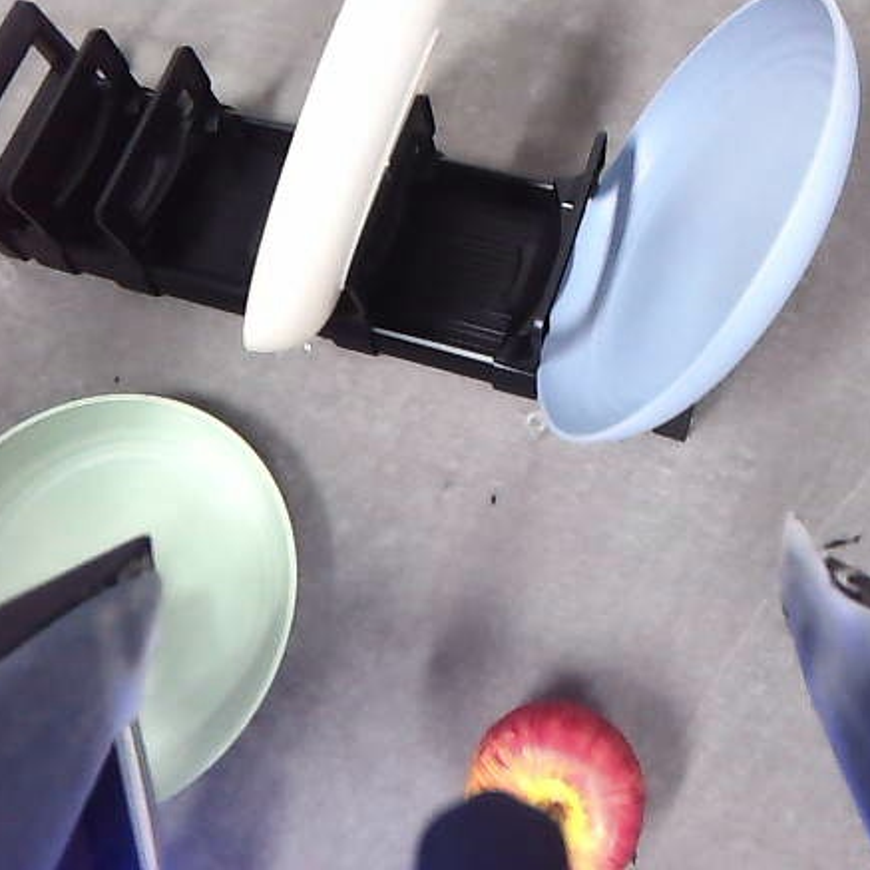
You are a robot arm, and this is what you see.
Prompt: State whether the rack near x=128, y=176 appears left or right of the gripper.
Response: Left

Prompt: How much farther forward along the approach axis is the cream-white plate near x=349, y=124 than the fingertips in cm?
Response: ~19.7 centimeters

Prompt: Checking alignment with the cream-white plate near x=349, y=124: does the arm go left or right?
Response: Left

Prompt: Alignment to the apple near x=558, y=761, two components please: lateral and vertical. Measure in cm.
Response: Right 3.0 centimeters, down 17.9 centimeters

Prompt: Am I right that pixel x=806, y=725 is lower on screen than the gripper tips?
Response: Yes

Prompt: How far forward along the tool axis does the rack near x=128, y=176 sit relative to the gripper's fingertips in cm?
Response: ~33.9 centimeters

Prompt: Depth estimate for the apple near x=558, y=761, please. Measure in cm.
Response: ~33.7 centimeters

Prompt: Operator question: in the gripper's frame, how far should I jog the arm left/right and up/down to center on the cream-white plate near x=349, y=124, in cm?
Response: Left 4.3 centimeters, up 4.6 centimeters

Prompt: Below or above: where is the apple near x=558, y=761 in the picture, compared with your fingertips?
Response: Below

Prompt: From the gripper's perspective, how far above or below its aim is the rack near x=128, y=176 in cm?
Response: Up 1.0 centimeters

